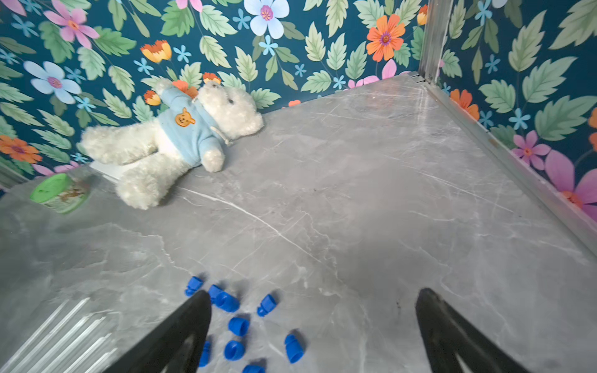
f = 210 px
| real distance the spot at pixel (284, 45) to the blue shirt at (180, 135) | 280 mm |
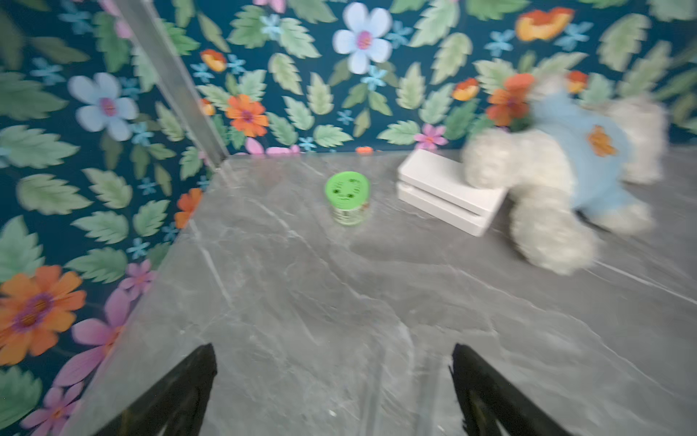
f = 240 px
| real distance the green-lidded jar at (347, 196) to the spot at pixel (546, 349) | 287 mm |
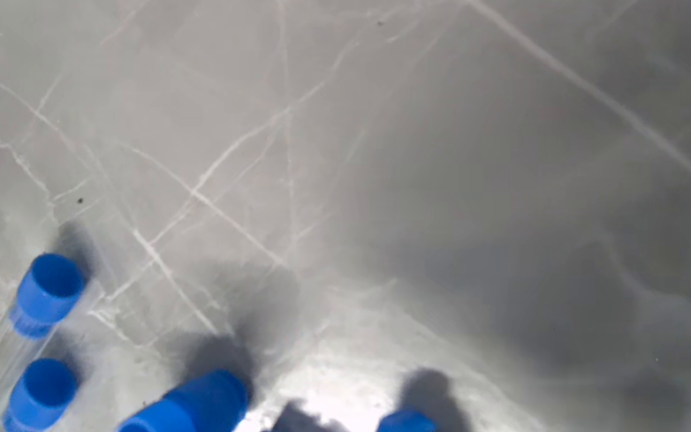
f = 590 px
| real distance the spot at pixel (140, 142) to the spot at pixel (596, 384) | 111 mm |
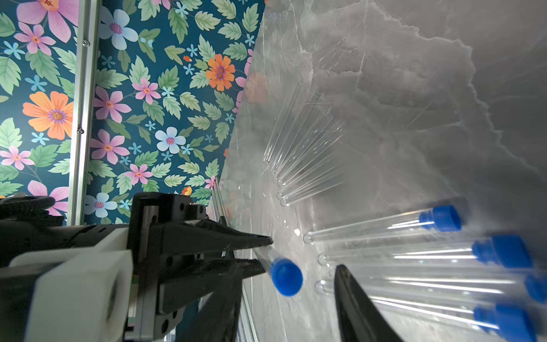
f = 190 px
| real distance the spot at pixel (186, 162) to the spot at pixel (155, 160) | 96 mm |
